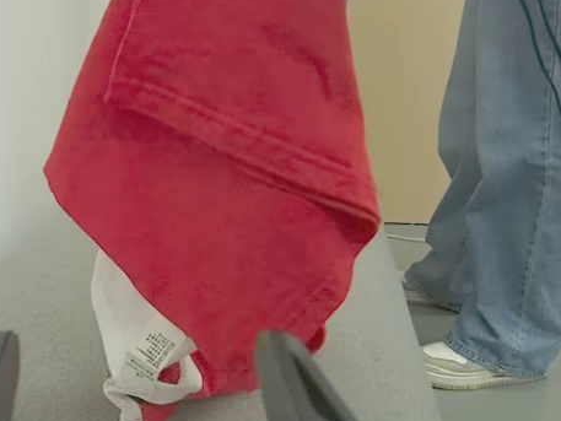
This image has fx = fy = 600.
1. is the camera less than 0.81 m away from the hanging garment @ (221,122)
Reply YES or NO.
YES.
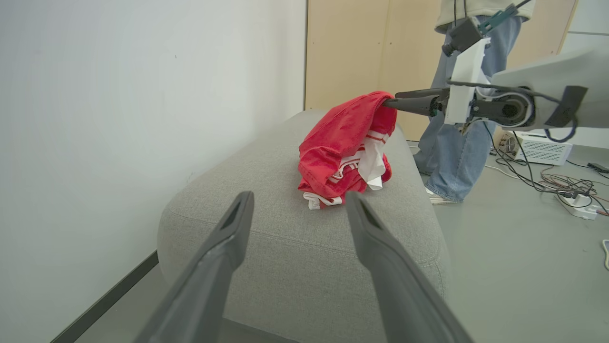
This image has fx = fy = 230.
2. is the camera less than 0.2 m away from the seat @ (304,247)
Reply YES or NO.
NO.
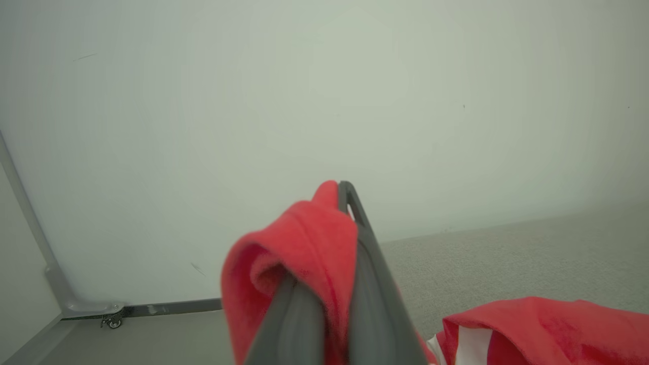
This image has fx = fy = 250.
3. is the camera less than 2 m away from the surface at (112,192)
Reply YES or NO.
YES.
